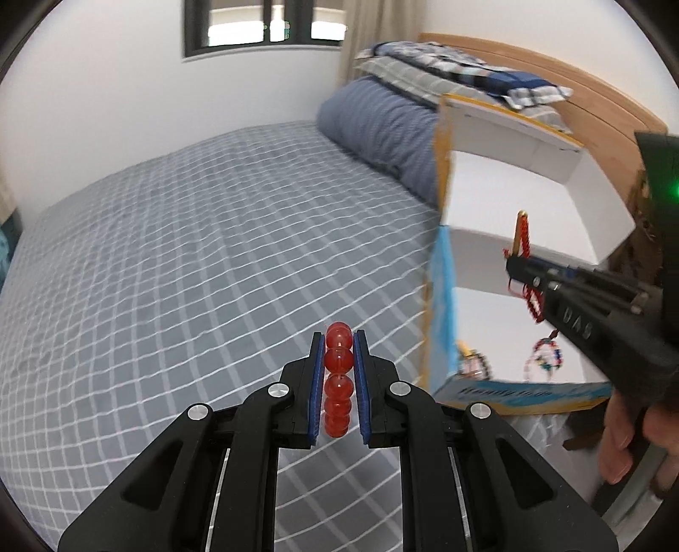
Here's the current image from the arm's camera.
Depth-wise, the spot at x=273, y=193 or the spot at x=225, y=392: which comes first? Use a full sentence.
In this photo, of the spot at x=273, y=193 and the spot at x=225, y=392, the one closer to the camera is the spot at x=225, y=392.
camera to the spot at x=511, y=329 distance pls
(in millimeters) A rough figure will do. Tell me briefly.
The depth of the spot at x=511, y=329 is 355 mm.
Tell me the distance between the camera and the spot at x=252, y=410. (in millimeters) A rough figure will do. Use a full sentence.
The camera is separated from the spot at x=252, y=410 by 63 mm.
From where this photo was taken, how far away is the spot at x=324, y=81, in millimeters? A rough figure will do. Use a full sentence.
The distance between the lens and the spot at x=324, y=81 is 946 mm.
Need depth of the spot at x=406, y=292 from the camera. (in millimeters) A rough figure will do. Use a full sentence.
The z-distance from the camera to the spot at x=406, y=292 is 407 mm.
